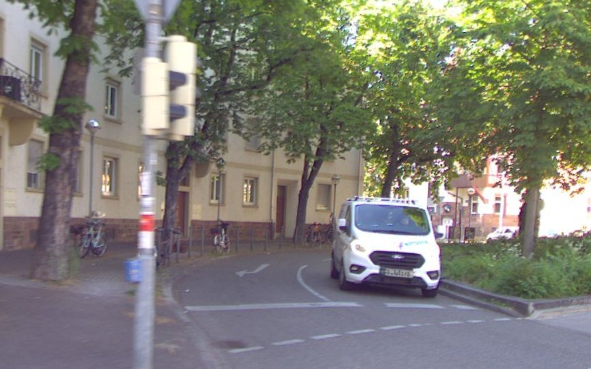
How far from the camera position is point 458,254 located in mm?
17594

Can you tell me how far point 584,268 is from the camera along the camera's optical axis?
49.0 ft

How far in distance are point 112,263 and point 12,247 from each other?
3953 mm

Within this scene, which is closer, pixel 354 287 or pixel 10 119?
pixel 354 287

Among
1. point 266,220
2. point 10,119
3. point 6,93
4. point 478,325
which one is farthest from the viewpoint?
point 266,220

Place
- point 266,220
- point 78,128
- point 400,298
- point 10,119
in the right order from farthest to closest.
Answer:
point 266,220, point 10,119, point 400,298, point 78,128

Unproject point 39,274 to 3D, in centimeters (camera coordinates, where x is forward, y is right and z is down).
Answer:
(1139, -451, 152)

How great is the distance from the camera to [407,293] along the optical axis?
596 inches

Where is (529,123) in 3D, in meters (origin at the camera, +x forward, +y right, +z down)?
(18.27, 5.56, -1.38)

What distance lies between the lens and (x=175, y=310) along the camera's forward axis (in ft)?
32.6

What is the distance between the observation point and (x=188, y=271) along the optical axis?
1806 centimetres

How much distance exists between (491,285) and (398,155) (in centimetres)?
2576

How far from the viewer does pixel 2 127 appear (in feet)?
60.1

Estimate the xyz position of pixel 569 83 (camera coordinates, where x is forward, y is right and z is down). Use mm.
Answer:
(17135, 6017, -2142)

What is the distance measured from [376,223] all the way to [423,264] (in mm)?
1550

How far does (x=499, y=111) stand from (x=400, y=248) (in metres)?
6.74

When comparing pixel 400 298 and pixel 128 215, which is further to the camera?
pixel 128 215

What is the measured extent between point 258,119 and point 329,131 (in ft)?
19.6

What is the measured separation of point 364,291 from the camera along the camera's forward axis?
14.8m

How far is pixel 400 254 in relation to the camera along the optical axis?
14.2 m

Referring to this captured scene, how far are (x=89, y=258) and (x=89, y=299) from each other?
8.56 m

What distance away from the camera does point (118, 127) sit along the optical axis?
27.1 m
